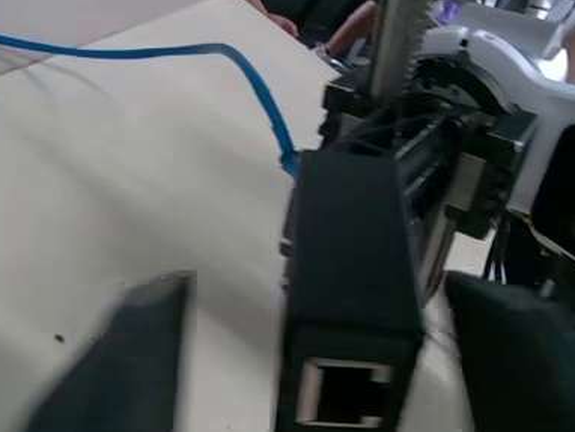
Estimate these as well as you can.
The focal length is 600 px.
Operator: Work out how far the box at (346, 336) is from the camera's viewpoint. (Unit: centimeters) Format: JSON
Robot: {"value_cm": 7.9}
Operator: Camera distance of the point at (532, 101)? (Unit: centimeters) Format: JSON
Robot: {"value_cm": 19.0}
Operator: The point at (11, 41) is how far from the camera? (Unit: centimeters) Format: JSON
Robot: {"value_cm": 34.3}
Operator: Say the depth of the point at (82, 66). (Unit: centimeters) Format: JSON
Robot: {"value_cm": 37.9}
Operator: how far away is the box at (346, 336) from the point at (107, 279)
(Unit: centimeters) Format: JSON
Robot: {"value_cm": 20.1}
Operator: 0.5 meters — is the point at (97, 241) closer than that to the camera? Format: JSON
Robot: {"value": true}
